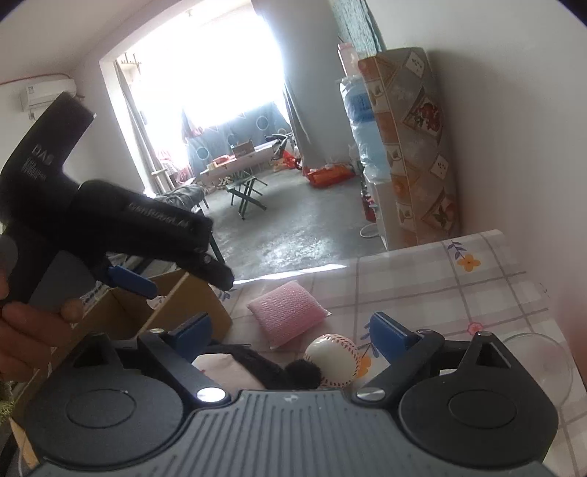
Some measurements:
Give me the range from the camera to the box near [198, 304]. roughly 0.35 m
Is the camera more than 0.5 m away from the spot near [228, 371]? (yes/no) no
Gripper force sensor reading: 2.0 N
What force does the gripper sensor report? The gripper sensor reports a force of 2.0 N.
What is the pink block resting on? On the floral-patterned tablecloth.
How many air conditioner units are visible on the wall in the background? There is one air conditioner unit.
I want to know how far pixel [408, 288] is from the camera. roughly 0.33 m
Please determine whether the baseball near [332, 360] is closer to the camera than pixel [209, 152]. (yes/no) yes
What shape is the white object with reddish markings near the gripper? It is round, like a ball.
